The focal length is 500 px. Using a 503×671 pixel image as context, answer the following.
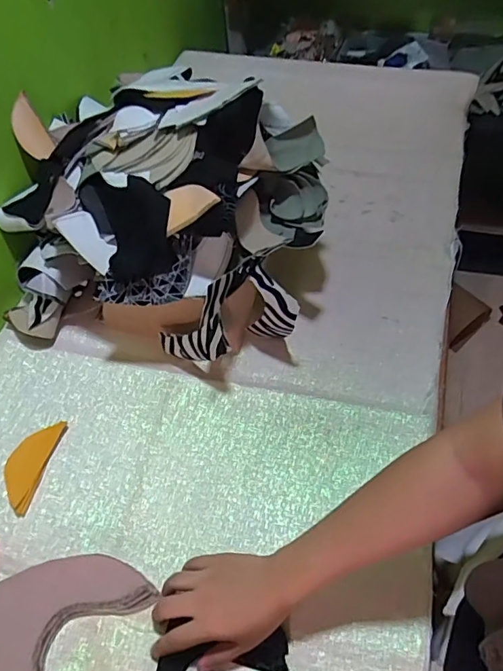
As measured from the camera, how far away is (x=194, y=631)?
1.460 feet

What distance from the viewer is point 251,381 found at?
0.642 m

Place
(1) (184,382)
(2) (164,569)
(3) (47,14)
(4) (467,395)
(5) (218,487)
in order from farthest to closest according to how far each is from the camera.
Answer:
1. (4) (467,395)
2. (3) (47,14)
3. (1) (184,382)
4. (5) (218,487)
5. (2) (164,569)

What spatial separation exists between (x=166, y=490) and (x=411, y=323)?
1.247 feet

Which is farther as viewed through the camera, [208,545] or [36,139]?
[36,139]

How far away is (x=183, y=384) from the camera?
642 mm

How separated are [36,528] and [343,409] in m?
0.374

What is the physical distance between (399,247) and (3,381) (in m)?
0.584

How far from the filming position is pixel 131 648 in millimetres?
484

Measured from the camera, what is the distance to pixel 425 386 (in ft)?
2.027

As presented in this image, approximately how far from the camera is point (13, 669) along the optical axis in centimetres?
46.4

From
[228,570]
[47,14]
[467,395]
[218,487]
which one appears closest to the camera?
[228,570]

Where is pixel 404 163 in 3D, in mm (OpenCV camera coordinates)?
(257, -289, 858)

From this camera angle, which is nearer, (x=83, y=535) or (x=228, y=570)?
(x=228, y=570)

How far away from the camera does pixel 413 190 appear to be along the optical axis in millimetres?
812

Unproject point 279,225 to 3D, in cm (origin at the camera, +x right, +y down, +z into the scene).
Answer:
(3.4, -13.5, 62.3)

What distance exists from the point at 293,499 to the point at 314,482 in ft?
0.101

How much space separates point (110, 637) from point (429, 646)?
0.307 m

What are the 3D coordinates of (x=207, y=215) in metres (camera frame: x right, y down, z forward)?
(-0.046, -0.125, 0.533)

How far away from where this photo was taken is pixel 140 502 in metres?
0.563

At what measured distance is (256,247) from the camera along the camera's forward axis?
0.584 m

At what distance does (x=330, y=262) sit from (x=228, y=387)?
0.263 m

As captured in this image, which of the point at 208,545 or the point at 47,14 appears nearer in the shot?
the point at 208,545
